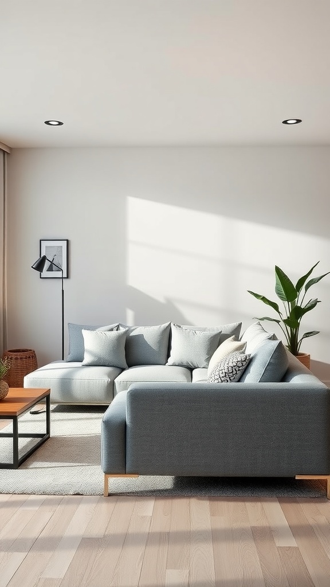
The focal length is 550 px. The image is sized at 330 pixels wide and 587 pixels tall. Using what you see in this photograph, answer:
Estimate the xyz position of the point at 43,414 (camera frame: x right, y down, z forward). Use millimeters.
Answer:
(-1085, 1075, 4898)

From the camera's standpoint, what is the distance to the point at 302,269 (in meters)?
6.03

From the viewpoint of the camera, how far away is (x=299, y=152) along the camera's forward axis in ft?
19.7

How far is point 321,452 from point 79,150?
14.3 ft

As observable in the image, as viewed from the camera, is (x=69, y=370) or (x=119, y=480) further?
(x=69, y=370)

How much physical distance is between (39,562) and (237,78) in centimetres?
330

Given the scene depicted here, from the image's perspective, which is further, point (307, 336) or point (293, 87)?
point (307, 336)

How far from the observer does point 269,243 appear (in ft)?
19.8

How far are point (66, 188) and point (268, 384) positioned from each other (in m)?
3.87

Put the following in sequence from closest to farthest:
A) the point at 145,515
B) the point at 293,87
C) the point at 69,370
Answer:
the point at 145,515 → the point at 293,87 → the point at 69,370

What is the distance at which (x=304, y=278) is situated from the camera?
548cm

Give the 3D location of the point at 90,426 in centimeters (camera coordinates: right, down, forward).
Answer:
(-61, 110, 454)

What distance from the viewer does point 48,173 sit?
616 centimetres

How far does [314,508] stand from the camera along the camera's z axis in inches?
115

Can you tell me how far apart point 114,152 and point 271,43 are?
3.03m

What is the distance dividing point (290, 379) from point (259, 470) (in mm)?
576

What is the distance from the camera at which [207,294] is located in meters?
6.09

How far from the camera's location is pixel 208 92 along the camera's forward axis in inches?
168

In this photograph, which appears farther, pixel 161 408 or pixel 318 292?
pixel 318 292

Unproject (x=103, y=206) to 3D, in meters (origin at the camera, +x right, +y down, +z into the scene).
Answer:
(-0.68, -0.97, 6.13)

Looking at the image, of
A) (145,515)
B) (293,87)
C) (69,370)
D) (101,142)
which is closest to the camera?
(145,515)

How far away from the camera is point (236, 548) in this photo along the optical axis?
2.50m

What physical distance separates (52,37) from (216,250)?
3.25m
